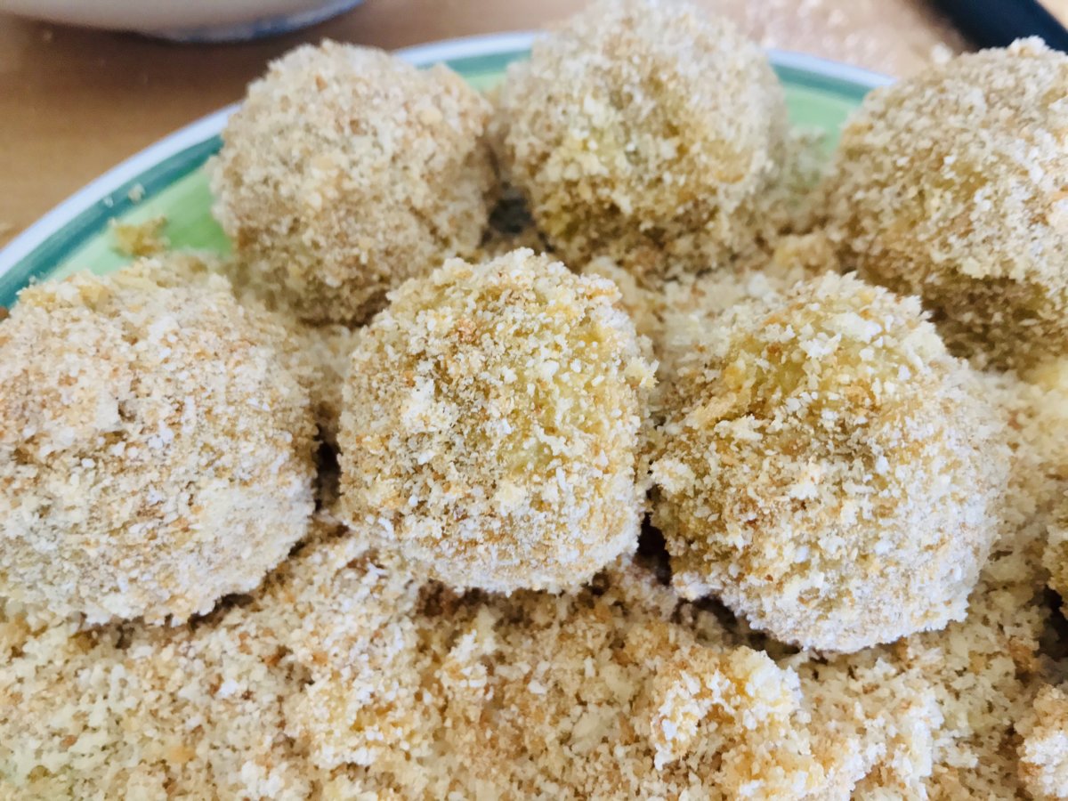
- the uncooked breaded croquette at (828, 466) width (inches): 1.8
